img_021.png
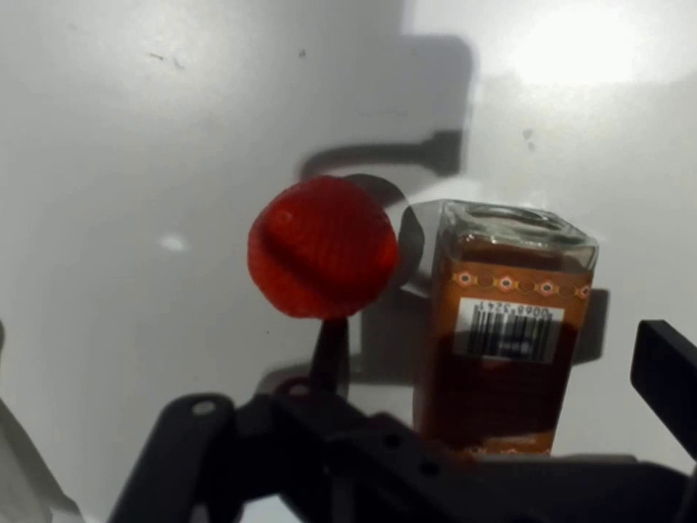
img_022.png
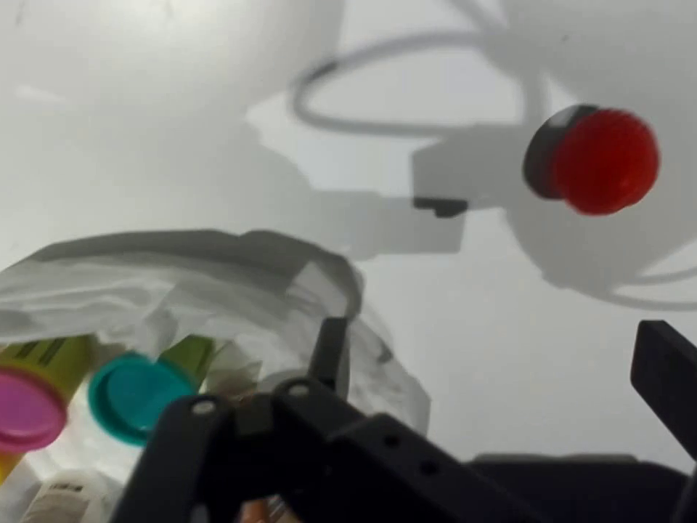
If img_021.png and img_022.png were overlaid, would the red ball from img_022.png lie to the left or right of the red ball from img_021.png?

Right

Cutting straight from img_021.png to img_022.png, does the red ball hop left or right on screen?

Right

